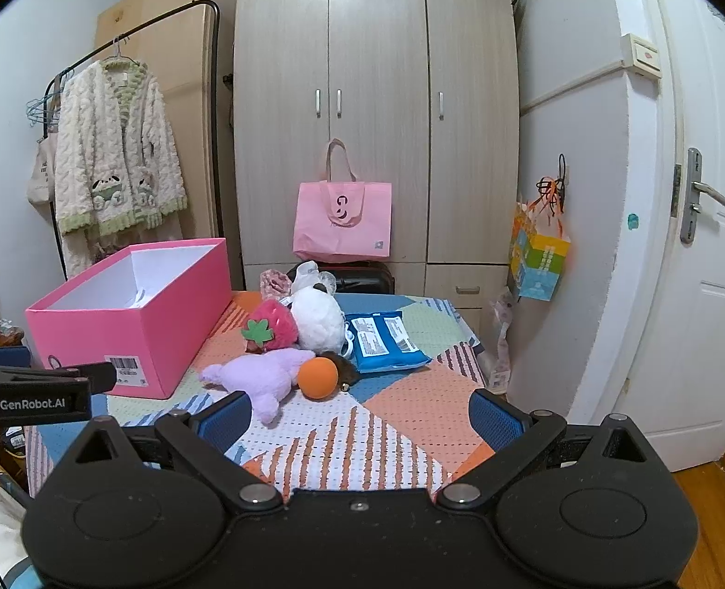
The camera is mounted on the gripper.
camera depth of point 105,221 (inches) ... 34.4
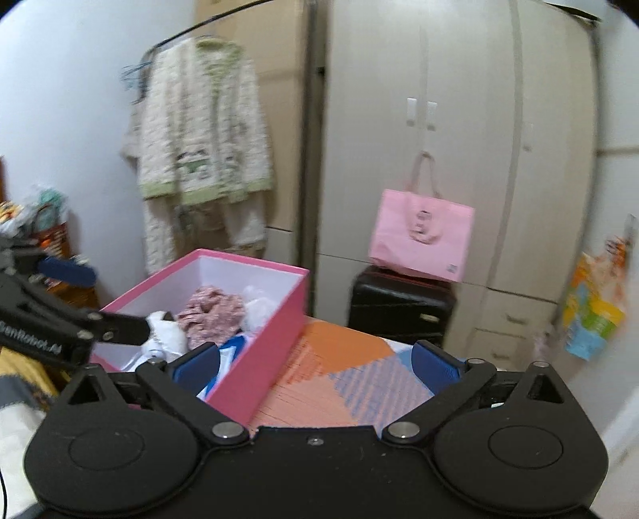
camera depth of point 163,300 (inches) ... 16.4
